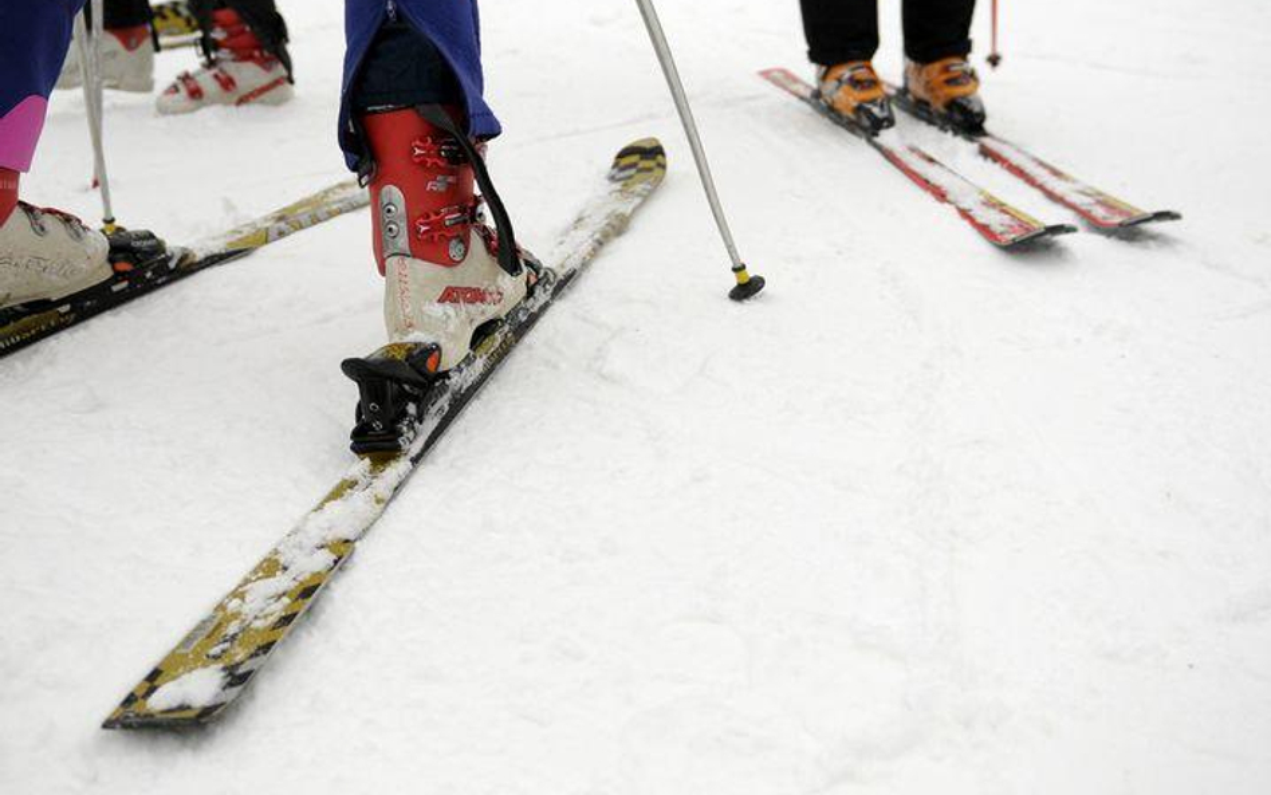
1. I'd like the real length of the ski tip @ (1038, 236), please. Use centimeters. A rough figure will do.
I'd guess 16cm.
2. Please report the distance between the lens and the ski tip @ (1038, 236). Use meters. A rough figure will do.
Around 2.61m.
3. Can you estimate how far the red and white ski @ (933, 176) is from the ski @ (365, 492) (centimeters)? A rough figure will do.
Straight line: 168cm.
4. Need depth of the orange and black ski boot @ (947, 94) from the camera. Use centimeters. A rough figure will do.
Roughly 334cm from the viewpoint.
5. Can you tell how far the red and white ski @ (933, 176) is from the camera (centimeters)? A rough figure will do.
Roughly 298cm from the viewpoint.
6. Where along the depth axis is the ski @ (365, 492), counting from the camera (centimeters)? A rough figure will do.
It's about 195cm away.
